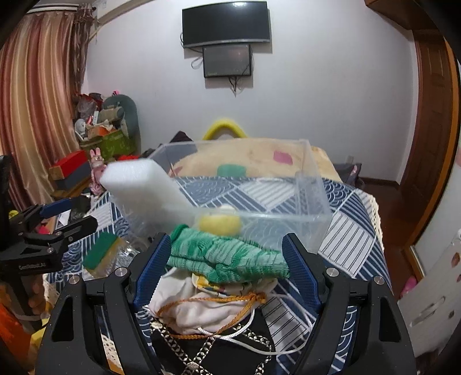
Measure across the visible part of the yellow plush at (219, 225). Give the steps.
Physical span ≈ 4.3 cm
Endpoints: (198, 224), (241, 226)
Apparent span = √((241 - 198)² + (226 - 224)²) = 43 px
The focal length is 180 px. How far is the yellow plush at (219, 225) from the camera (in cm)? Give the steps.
Distance from the camera = focal length · physical span / apparent span = 180 · 4.3 / 43 = 18.0 cm
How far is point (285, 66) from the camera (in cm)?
114.3
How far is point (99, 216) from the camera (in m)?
0.28
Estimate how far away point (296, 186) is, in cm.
27.5
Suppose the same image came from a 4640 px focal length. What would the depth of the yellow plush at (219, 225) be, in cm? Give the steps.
Distance from the camera = focal length · physical span / apparent span = 4640 · 4.3 / 43 = 464.0 cm
